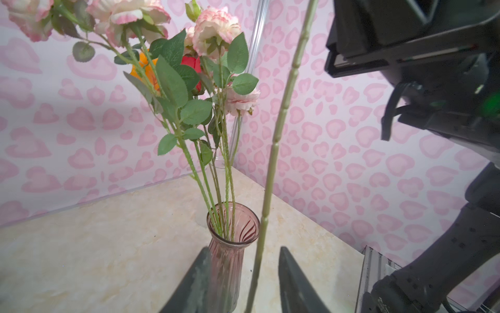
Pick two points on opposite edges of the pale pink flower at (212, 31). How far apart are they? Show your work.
Actual size ≈ 7.2 cm
Edge pixels: (195, 50), (228, 14)
Apparent size = sqrt((228 - 195)^2 + (50 - 14)^2) = 49 px
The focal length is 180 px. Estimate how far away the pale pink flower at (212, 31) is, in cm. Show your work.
Depth = focal length * actual size / apparent size = 180 * 7.2 / 49 = 26.4 cm
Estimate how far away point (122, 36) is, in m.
0.20
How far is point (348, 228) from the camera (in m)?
0.71
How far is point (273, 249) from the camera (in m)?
0.55
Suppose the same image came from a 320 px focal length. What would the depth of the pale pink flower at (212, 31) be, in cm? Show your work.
Depth = focal length * actual size / apparent size = 320 * 7.2 / 49 = 47.0 cm
